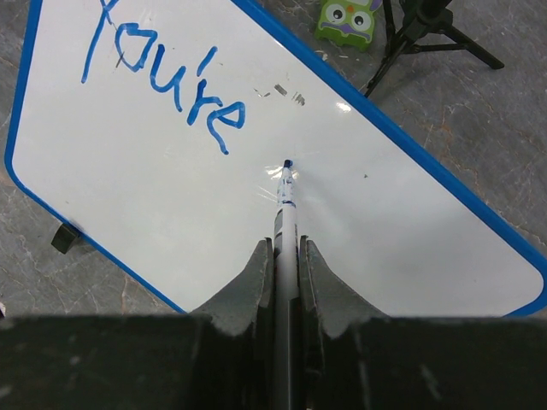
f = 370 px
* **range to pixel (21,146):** 0.256 m
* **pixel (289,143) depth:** 0.183 m
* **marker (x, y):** (284,205)
